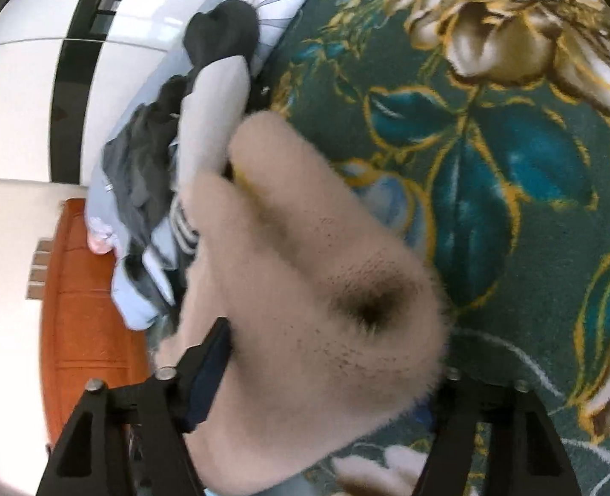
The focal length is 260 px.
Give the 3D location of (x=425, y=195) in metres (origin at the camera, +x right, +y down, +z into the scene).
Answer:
(0.051, -0.023, 0.102)

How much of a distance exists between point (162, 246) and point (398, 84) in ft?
1.147

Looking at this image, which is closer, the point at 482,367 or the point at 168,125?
the point at 482,367

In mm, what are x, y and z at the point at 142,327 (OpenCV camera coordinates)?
(-572, 274, 760)

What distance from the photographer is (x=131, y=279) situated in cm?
46.7

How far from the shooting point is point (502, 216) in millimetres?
74

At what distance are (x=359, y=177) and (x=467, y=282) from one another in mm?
77

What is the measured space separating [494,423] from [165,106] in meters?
0.391

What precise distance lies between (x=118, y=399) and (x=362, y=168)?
0.150m

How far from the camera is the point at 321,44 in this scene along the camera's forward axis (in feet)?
0.543

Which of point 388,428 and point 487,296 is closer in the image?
point 487,296

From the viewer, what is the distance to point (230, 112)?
20.2 cm

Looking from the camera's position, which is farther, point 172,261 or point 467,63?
point 172,261

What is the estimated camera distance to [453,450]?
40 millimetres

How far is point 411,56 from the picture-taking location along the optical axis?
10.3 centimetres

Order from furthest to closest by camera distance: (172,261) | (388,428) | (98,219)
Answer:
1. (98,219)
2. (172,261)
3. (388,428)

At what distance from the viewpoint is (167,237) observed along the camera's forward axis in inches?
12.67

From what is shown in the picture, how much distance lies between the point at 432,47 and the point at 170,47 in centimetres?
142.7

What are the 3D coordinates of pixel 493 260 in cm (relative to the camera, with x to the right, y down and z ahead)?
(6.8, 0.4, 7.6)

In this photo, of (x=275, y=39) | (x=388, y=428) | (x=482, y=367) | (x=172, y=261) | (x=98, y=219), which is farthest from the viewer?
(x=98, y=219)

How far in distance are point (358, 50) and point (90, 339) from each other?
1338mm

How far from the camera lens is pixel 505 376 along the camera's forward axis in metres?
0.065

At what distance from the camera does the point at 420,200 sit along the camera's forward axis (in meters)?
0.103
